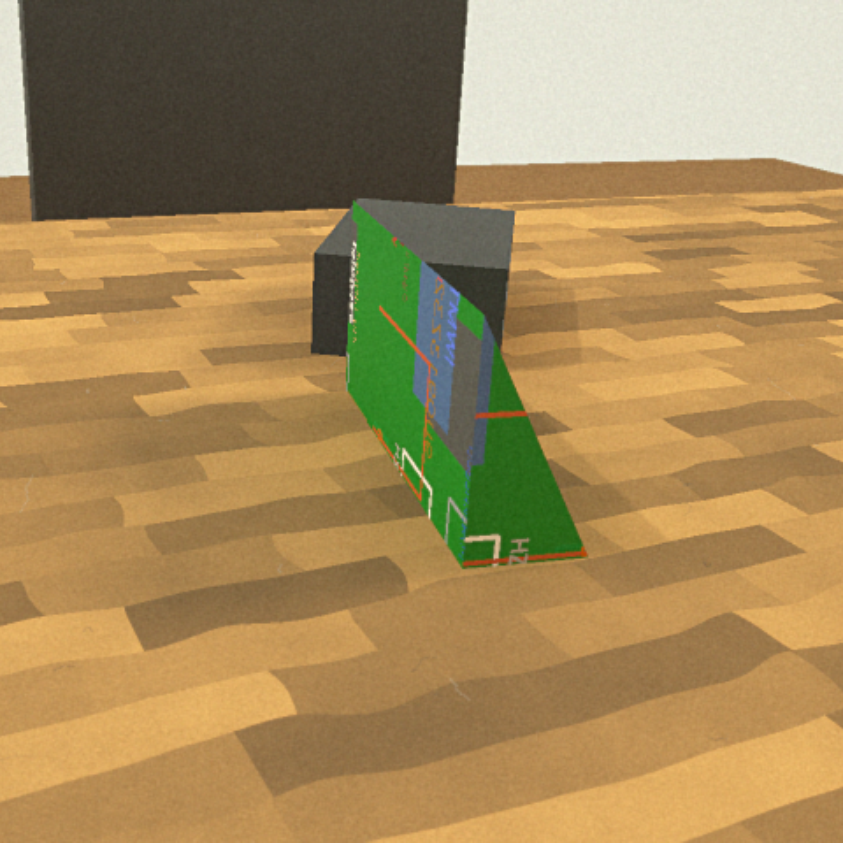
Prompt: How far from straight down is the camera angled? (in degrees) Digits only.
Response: 68

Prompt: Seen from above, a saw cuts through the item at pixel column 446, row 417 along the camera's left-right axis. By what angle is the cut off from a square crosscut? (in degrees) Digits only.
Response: 18

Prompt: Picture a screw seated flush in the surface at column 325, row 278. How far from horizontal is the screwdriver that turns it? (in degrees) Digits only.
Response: 0

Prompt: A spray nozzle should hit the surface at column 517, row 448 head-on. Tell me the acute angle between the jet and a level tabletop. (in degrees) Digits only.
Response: 0

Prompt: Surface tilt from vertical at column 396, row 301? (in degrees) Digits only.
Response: 0

